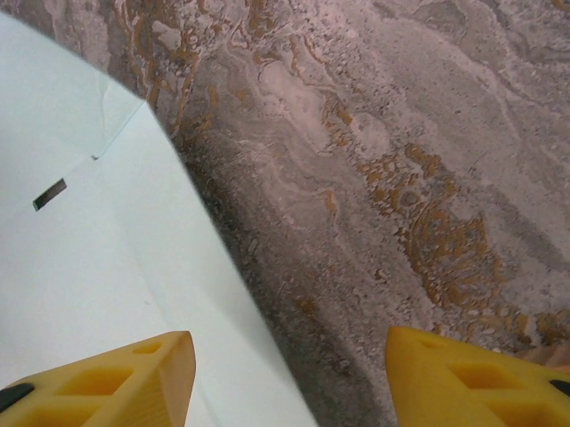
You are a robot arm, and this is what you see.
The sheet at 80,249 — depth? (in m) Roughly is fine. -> 0.15 metres.
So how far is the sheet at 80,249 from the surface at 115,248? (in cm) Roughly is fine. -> 2 centimetres.
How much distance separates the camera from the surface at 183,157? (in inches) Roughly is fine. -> 6 inches.
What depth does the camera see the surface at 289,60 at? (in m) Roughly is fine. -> 0.13 metres.
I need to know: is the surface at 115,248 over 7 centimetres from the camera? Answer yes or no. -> Yes.
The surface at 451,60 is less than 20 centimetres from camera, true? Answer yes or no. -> Yes.
